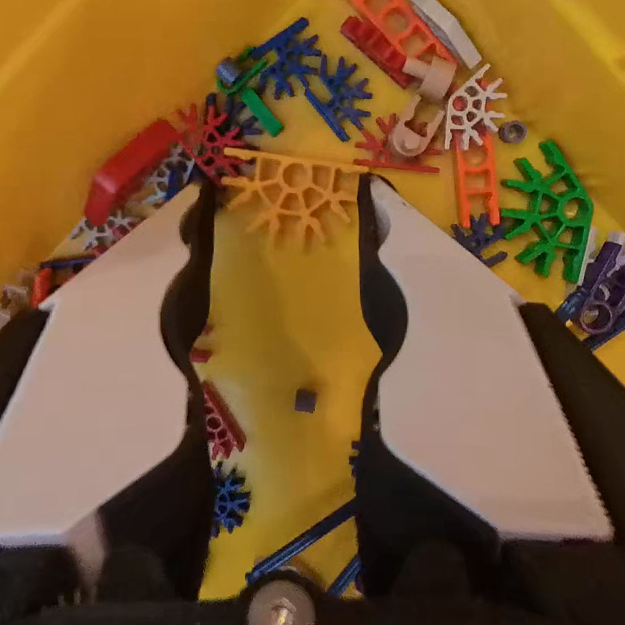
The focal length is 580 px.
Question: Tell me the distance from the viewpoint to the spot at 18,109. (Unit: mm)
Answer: Approximately 90 millimetres

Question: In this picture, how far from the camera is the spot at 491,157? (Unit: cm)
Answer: Approximately 14.6 centimetres

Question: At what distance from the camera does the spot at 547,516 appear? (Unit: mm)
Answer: Approximately 68 millimetres

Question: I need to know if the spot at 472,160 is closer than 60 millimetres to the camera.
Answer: Nope

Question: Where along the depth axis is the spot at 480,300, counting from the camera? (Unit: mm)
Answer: Approximately 98 millimetres

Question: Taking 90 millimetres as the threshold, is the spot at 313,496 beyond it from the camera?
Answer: Yep

